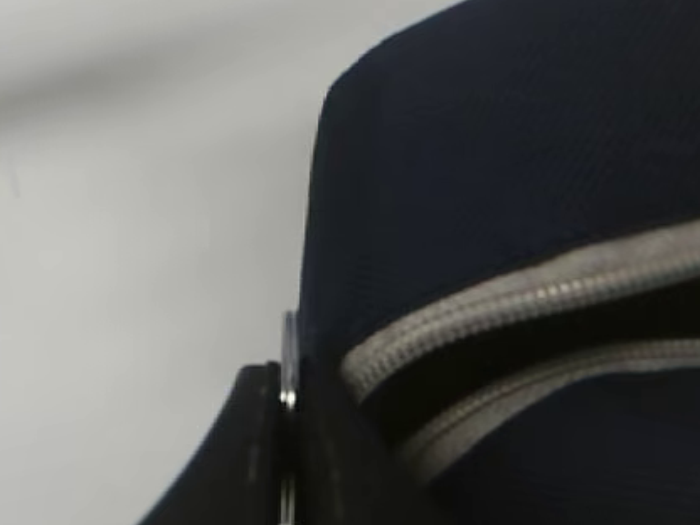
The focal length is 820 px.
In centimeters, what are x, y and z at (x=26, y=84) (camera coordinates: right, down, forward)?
(-20.1, -11.1, 50.2)

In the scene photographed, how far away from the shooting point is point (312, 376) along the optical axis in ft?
0.362

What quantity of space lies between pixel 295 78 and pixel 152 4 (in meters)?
0.132

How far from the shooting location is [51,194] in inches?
17.40

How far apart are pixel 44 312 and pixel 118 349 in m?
0.047

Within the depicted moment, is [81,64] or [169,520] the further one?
[81,64]

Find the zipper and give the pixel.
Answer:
(556,291)

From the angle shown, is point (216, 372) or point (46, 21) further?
point (46, 21)

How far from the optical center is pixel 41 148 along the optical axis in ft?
1.527

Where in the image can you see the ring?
[288,362]

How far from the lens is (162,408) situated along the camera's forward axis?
353 mm

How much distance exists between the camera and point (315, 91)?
0.476m

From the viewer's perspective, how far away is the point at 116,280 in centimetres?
40.0

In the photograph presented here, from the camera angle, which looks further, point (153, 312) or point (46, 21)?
point (46, 21)

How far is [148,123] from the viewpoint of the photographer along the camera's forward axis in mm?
471

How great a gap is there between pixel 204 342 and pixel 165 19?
25.9 centimetres

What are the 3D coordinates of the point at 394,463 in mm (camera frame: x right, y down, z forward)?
(5, 22, 90)

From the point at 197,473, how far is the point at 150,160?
0.387 metres

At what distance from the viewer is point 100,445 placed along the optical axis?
0.344m
